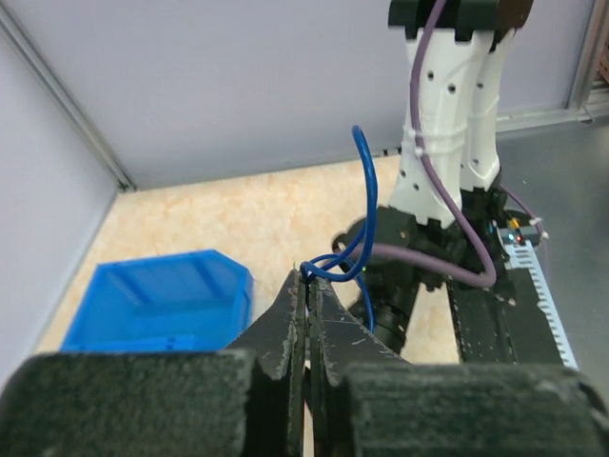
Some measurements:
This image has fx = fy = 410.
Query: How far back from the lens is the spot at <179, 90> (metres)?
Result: 0.844 metres
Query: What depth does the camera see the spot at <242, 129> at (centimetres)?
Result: 90.6 centimetres
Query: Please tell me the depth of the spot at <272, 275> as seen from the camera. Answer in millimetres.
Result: 707 millimetres
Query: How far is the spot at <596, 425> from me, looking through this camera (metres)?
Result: 0.030 metres
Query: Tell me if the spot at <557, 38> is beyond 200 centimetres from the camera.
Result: no
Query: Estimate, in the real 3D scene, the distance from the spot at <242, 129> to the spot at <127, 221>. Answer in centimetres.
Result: 32.2 centimetres
